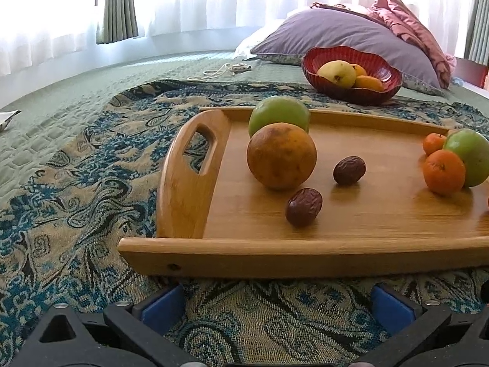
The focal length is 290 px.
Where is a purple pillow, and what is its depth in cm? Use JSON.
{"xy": [338, 33], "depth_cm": 83.8}
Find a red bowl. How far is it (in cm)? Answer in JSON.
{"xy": [341, 93], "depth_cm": 49.6}
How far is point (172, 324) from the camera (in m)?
0.118
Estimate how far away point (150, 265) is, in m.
0.145
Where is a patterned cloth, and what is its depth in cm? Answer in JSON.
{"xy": [70, 213], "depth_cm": 19.9}
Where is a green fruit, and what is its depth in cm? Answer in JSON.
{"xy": [281, 111], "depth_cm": 23.7}
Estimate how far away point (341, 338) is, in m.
0.129
